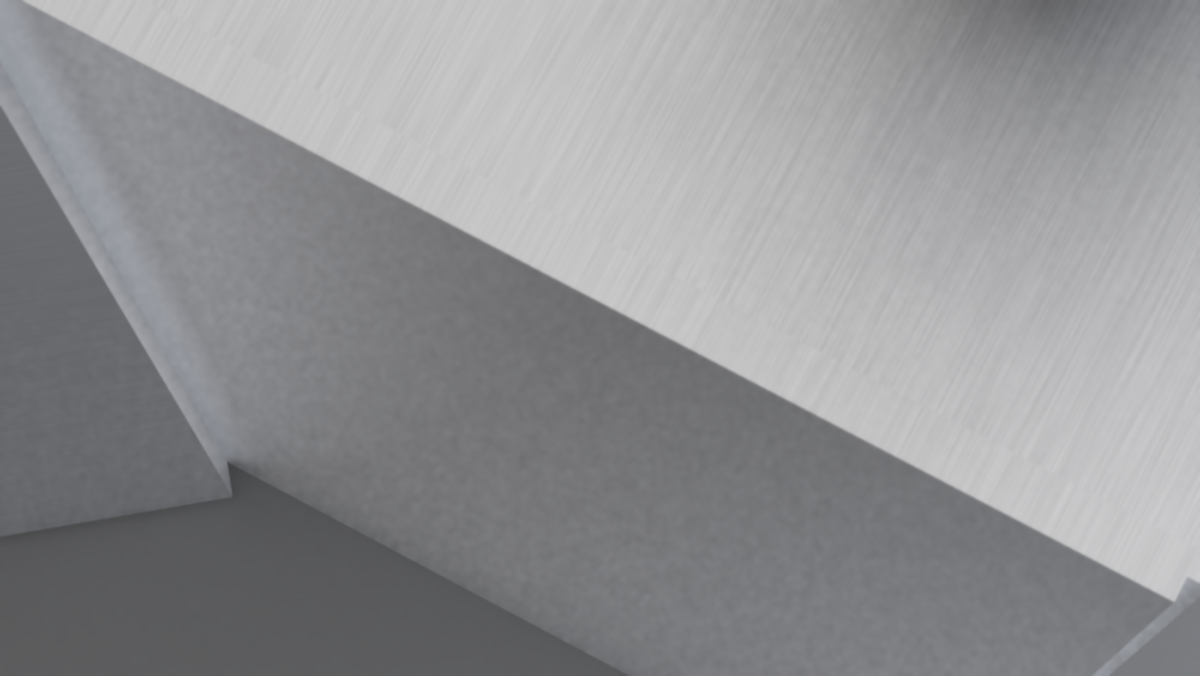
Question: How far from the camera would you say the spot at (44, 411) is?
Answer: about 832 millimetres

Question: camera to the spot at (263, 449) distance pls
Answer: about 917 millimetres

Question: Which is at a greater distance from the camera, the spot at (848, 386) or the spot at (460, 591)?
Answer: the spot at (460, 591)

